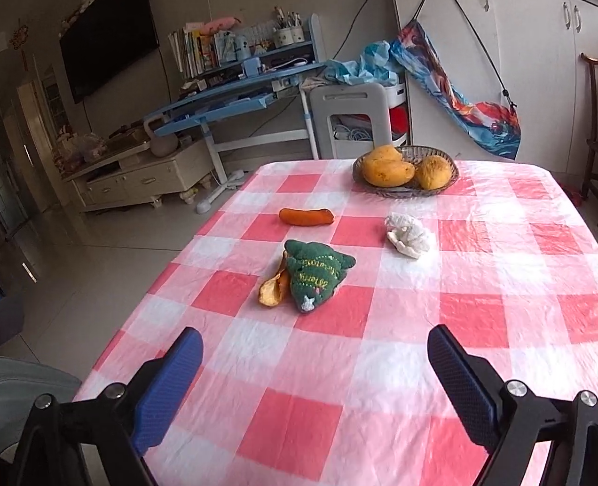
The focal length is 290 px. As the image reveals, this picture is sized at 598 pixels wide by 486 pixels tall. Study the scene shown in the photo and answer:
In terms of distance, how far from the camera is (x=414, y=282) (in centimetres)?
23.3

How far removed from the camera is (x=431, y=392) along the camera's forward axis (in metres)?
0.153

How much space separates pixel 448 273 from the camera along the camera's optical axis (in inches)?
9.12

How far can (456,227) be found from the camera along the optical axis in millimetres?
277

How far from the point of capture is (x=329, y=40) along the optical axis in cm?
114.4

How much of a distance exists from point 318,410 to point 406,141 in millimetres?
1215

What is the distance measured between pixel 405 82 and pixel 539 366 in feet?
3.750

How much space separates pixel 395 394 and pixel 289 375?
7.5 cm

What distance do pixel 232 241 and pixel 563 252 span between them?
0.376m

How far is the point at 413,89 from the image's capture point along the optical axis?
38.22 inches

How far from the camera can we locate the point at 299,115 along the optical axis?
1.393 m

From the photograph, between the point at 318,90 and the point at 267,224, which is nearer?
the point at 267,224

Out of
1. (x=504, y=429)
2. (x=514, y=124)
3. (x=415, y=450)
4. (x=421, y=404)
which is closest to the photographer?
(x=504, y=429)

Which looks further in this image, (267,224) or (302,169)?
(302,169)

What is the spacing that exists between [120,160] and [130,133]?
0.226 meters

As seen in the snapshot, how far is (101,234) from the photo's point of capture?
1686 millimetres

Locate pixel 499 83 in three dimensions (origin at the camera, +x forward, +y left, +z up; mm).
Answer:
(809, -776, 645)

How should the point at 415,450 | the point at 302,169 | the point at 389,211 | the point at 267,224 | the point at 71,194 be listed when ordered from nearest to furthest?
the point at 415,450 → the point at 389,211 → the point at 267,224 → the point at 302,169 → the point at 71,194

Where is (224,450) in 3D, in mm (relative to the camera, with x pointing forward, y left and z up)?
(148, 51, -134)

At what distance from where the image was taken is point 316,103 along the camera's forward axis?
115.2 centimetres

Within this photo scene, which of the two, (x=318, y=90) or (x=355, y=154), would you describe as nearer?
(x=318, y=90)

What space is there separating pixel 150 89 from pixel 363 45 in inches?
55.26

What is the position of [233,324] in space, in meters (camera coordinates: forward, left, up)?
(0.240, 0.057, -0.070)
